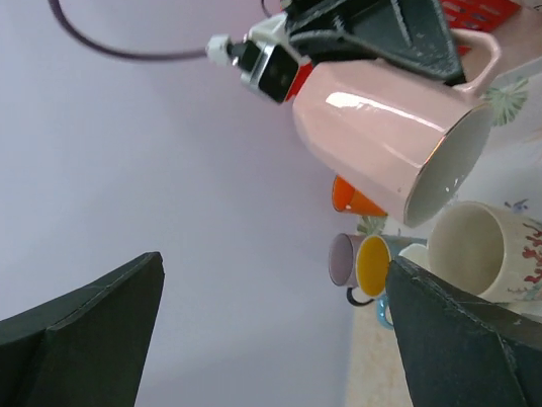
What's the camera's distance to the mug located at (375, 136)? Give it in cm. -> 23.1
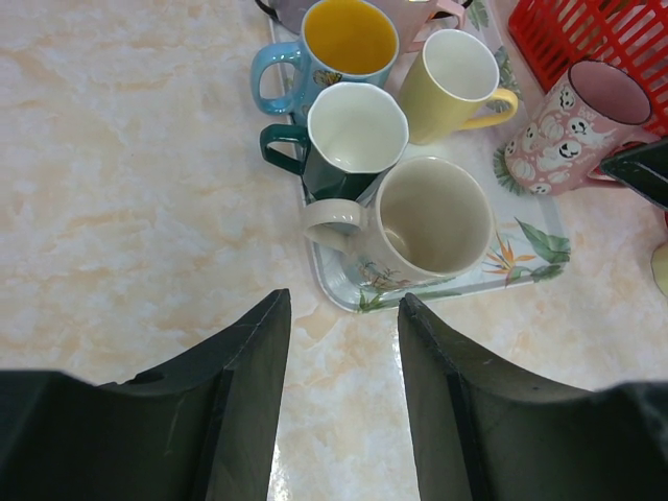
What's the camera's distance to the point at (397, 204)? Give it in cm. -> 36.1
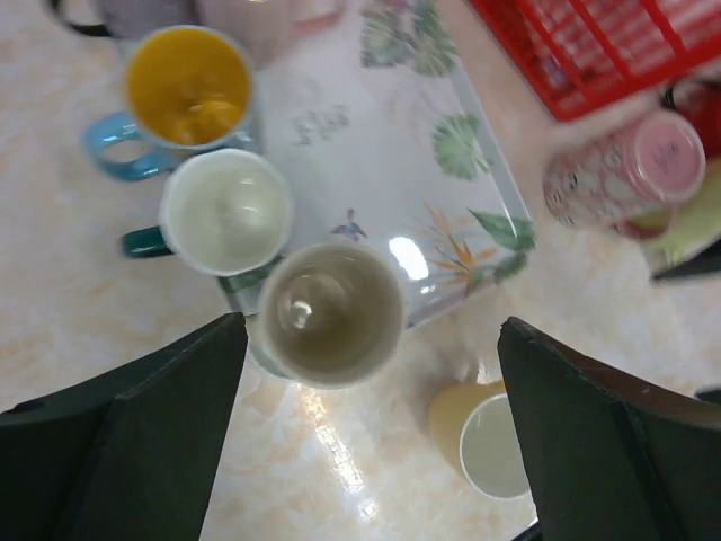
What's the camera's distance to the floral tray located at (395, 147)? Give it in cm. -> 43.8
